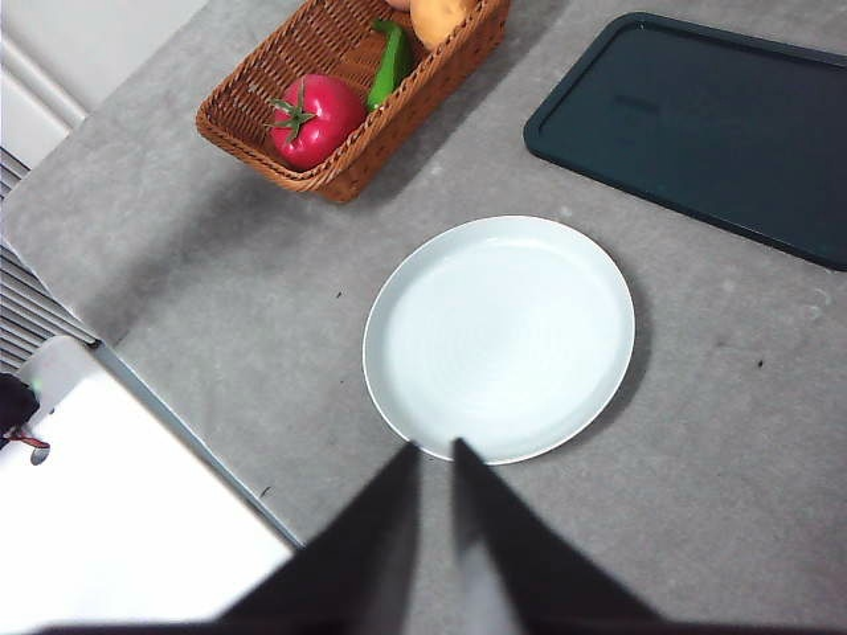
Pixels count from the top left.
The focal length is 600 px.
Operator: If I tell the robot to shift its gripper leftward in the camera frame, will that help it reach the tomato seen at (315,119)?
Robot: Yes.
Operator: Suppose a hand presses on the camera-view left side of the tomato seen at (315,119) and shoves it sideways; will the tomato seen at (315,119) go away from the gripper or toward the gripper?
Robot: Toward the gripper.
